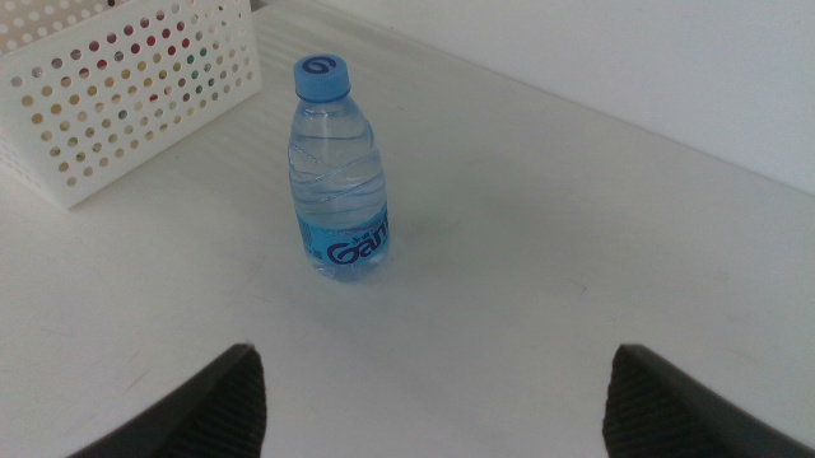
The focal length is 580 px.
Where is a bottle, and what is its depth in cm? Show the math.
Position in the image: (335, 163)
Edges: (290, 175), (380, 160)
Span in pixels = √((380 − 290)² + (175 − 160)²) = 91 px
Real span ≈ 5.9 cm
Depth = focal length × real span ÷ span in pixels = 580 × 5.9 ÷ 91 = 37.6 cm
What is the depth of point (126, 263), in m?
0.446
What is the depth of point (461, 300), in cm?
41.3
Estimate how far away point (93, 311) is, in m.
0.413
